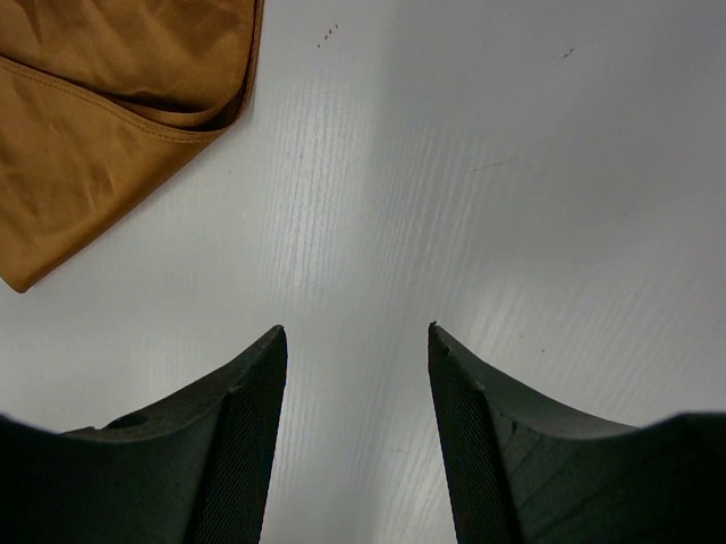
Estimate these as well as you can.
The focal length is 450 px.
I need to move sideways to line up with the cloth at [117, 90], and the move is 13.9 cm left.
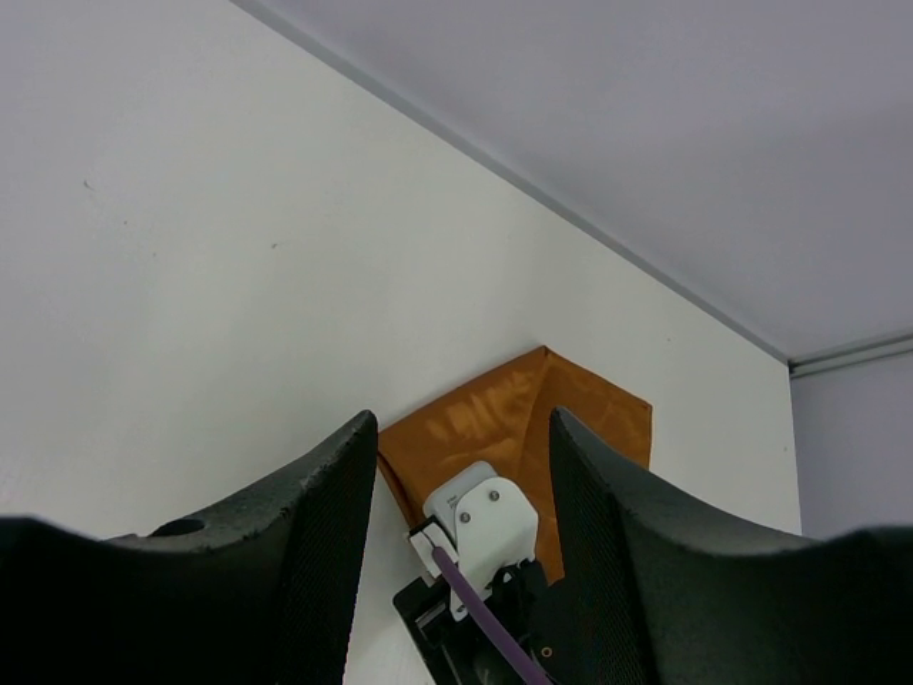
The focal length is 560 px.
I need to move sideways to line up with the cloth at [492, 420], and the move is 2.8 cm right.
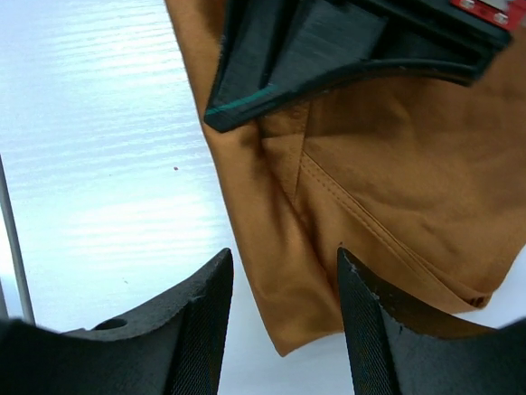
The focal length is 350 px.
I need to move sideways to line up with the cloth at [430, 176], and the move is 8.4 cm right.
